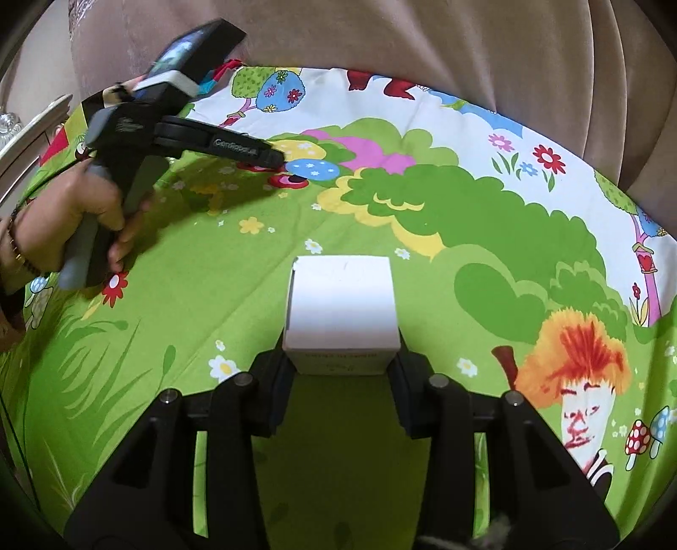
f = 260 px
Q1. Identify whichever of point 464,245 and point 504,158 lies farther from the camera.
1. point 464,245
2. point 504,158
A1. 2

Q2. Tell me the distance from the viewpoint to point 324,375.
1. 0.05 meters
2. 0.11 meters
3. 0.01 meters
4. 0.02 meters
A2. 2

Q3. Which of the two, point 323,158 or point 436,278, is further from the camera?
1. point 436,278
2. point 323,158
A3. 2

Q4. Point 484,256 — depth?
1. 0.17 meters
2. 0.10 meters
3. 0.06 meters
4. 0.28 meters
A4. 1

Q5. what is distance of point 471,174 to the camera
1. 0.22 meters
2. 0.10 meters
A5. 1

